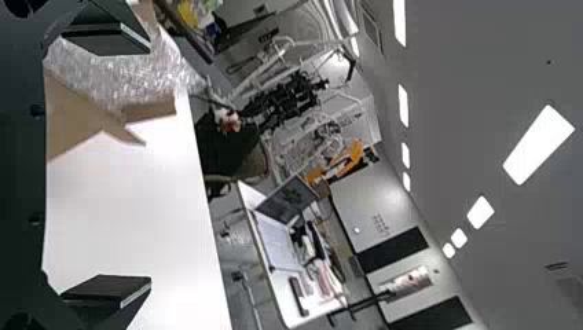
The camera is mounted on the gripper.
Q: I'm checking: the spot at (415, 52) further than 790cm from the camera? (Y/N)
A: N
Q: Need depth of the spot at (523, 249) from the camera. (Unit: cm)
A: 390.1
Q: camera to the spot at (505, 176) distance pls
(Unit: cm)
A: 347.2
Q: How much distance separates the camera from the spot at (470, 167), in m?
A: 4.291
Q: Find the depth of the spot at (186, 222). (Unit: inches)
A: 22.6
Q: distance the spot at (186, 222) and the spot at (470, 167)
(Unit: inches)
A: 181.7
